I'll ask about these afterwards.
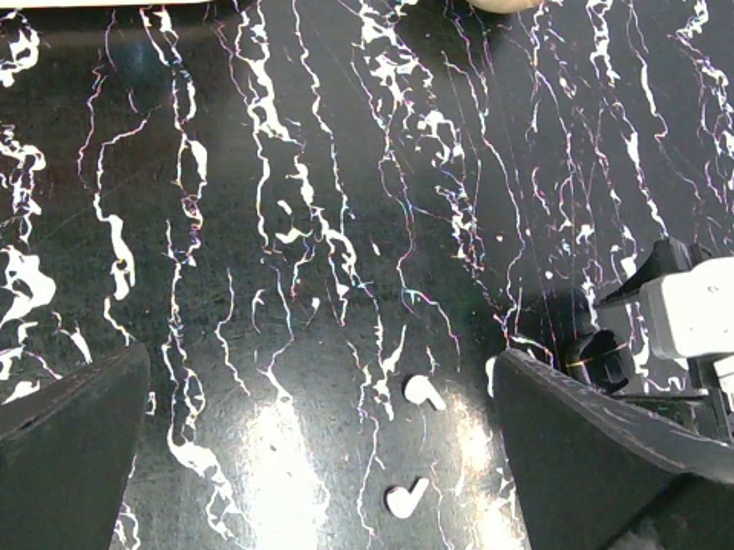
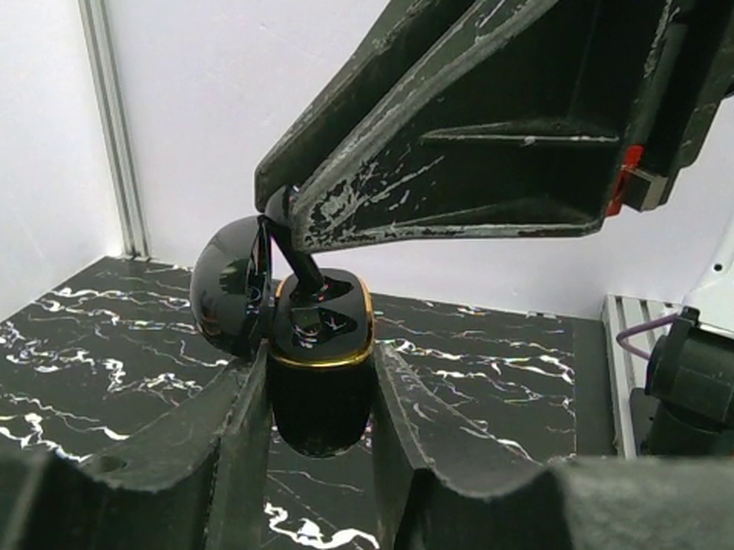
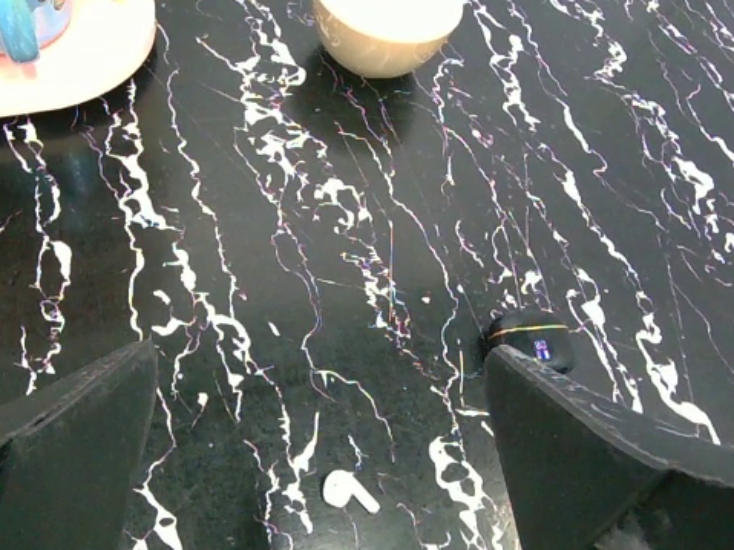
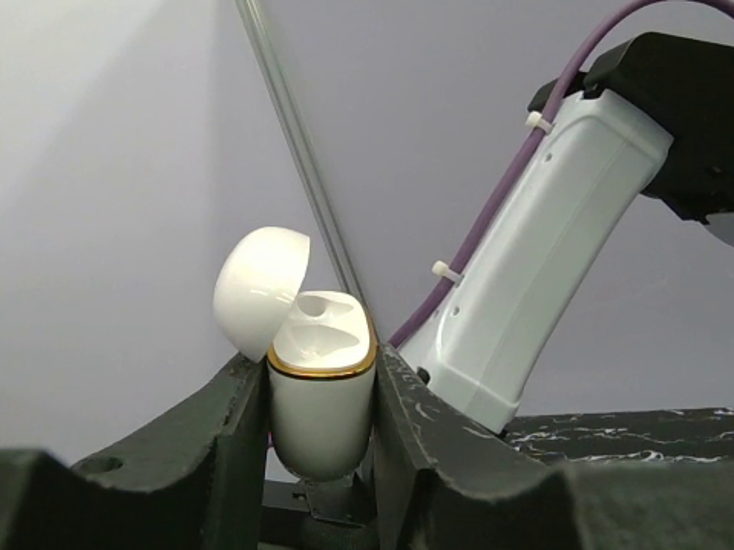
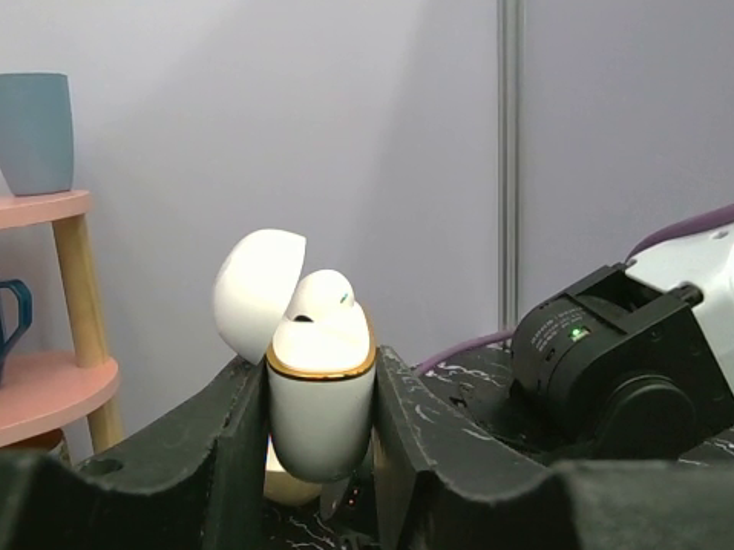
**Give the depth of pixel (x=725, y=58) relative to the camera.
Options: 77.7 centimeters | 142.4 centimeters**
77.7 centimeters

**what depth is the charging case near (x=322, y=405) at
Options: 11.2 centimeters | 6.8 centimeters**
11.2 centimeters

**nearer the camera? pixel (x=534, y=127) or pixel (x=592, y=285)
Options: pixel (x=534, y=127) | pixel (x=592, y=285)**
pixel (x=592, y=285)

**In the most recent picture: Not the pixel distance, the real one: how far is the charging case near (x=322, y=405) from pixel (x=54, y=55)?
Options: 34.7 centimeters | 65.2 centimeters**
65.2 centimeters

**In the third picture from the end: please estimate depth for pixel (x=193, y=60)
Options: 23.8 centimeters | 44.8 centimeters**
44.8 centimeters

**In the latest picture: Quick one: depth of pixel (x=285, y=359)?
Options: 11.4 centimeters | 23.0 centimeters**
11.4 centimeters

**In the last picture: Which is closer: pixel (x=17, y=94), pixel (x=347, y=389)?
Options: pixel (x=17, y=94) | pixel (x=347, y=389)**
pixel (x=347, y=389)

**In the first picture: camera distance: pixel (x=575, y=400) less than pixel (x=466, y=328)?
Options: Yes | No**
Yes

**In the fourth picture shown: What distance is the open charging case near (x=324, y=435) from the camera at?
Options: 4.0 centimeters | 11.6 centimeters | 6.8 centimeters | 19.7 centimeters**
11.6 centimeters

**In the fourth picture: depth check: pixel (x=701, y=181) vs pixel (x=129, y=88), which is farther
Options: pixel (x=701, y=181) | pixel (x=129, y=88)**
pixel (x=129, y=88)

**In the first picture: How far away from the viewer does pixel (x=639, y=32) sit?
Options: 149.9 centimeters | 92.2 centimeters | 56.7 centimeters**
56.7 centimeters

